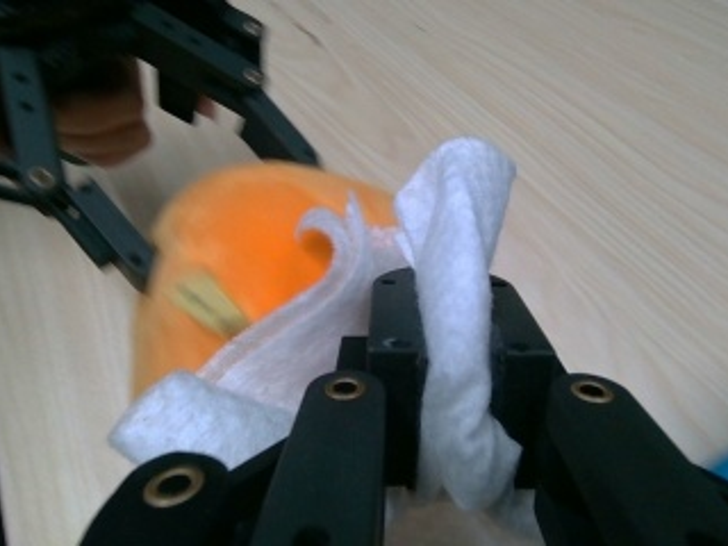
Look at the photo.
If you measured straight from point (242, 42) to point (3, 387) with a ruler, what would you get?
18.2 centimetres
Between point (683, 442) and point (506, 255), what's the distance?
11.3 centimetres
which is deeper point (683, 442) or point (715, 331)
point (715, 331)
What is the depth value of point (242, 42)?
19.1 centimetres
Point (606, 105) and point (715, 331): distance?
17.6 centimetres
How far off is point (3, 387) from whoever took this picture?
22.4 centimetres
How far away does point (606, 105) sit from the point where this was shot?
32.7 centimetres
